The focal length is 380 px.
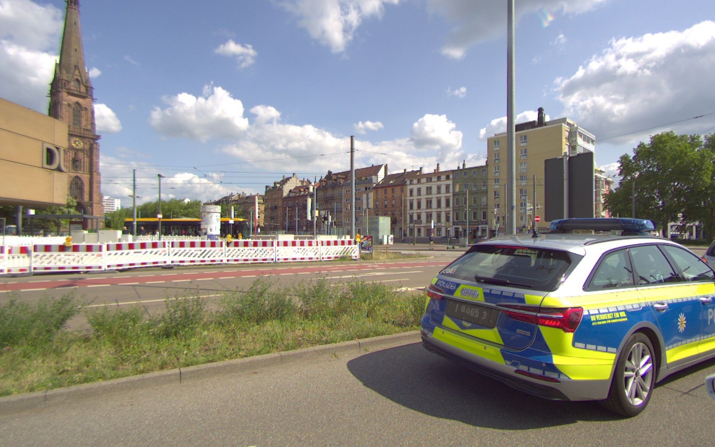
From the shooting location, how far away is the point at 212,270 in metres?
13.7

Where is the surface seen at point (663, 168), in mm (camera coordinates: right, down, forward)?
(53267, -9202, 65852)

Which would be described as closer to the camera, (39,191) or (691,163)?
(39,191)

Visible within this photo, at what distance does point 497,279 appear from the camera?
3362 mm

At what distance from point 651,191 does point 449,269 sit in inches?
3330

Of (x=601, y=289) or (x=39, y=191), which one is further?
(x=39, y=191)

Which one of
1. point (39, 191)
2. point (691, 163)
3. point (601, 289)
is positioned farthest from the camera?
point (691, 163)

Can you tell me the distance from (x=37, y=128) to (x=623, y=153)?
89.7 m

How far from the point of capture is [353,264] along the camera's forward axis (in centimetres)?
1590

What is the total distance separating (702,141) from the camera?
70.6 m

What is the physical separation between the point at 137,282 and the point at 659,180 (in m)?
83.0

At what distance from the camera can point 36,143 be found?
20.5 meters

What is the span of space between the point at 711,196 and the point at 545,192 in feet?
267

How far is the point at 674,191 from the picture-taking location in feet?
230

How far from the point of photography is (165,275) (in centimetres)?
1203

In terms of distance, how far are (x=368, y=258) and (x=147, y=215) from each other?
28.2m

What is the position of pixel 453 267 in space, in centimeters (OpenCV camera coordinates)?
(97, 43, 379)

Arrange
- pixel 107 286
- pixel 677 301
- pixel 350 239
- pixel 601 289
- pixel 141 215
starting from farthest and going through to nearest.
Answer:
pixel 141 215, pixel 350 239, pixel 107 286, pixel 677 301, pixel 601 289

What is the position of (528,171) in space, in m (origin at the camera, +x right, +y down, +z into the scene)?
(35.44, -10.38, 78.65)

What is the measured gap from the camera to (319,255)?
59.3 feet

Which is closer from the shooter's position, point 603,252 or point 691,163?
point 603,252

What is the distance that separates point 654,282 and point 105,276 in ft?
43.9

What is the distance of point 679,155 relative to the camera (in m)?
65.5
